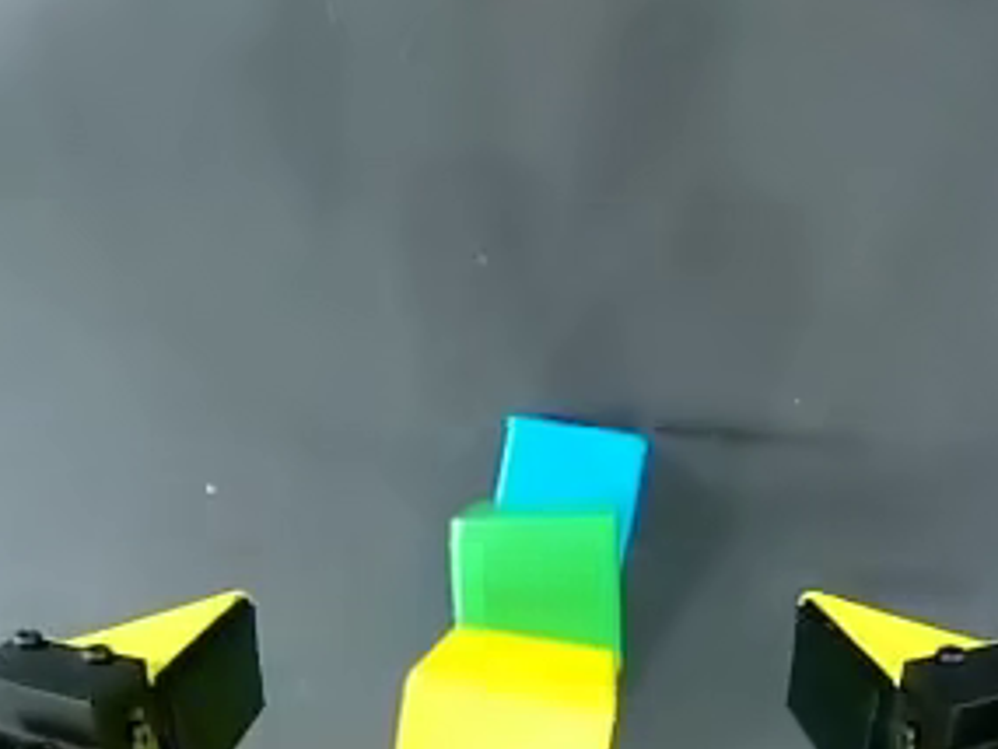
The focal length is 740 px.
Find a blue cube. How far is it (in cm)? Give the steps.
Pixel: (565, 467)
Edges: (497, 471), (635, 496)
Span in pixels = √((635 - 497)² + (496 - 471)²) = 140 px
True span ≈ 3.0 cm
Depth = focal length × true span / span in pixels = 740 × 3.0 / 140 = 15.9 cm
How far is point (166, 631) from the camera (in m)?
0.085
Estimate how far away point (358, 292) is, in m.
0.198
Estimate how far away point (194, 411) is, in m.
0.200
